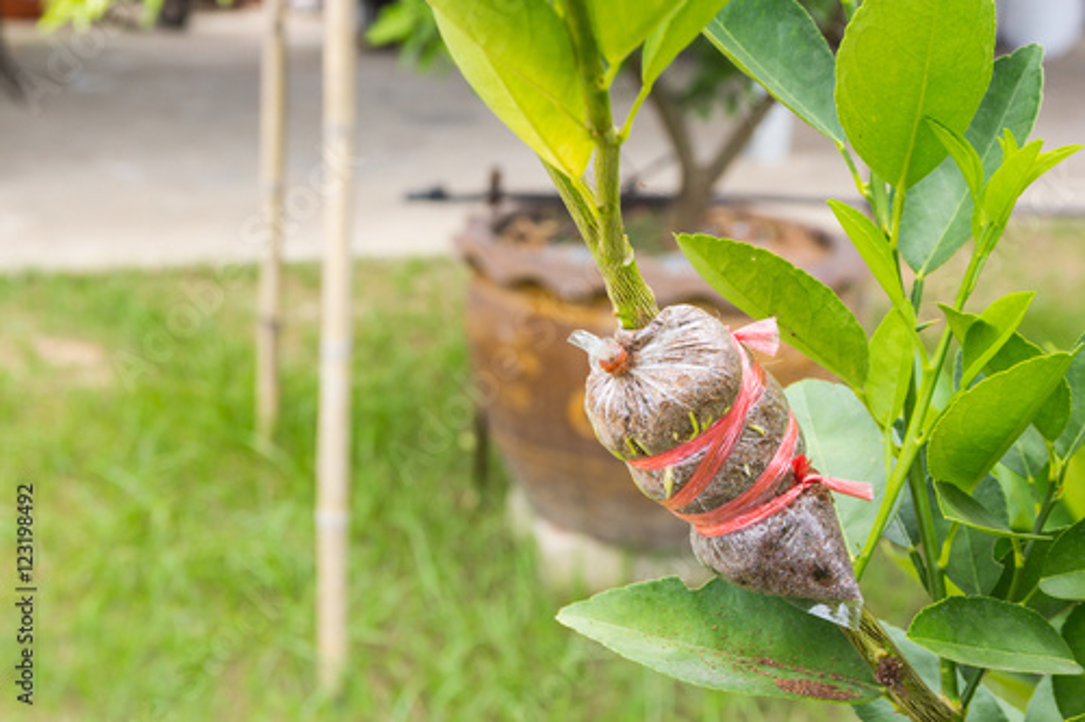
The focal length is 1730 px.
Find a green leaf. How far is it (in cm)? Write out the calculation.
Pixel: (725, 640)
Edges: (565, 608), (879, 688)
Apparent size = sqrt((879 - 565)**2 + (688 - 608)**2) = 324 px
Actual size ~ 9.6 cm
Distance = focal length * actual size / apparent size = 1730 * 9.6 / 324 = 51.3 cm
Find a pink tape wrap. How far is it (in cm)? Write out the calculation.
Pixel: (728, 443)
Edges: (728, 532), (773, 319)
Apparent size = sqrt((773 - 728)**2 + (532 - 319)**2) = 218 px
Actual size ~ 6.1 cm
Distance = focal length * actual size / apparent size = 1730 * 6.1 / 218 = 48.4 cm
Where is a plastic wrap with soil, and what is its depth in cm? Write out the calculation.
Pixel: (721, 456)
Edges: (623, 330), (851, 625)
Apparent size = sqrt((851 - 623)**2 + (625 - 330)**2) = 373 px
Actual size ~ 10.3 cm
Distance = focal length * actual size / apparent size = 1730 * 10.3 / 373 = 47.8 cm
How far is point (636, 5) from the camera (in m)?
0.398
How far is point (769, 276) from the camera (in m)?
0.495
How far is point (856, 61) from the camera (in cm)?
47.4
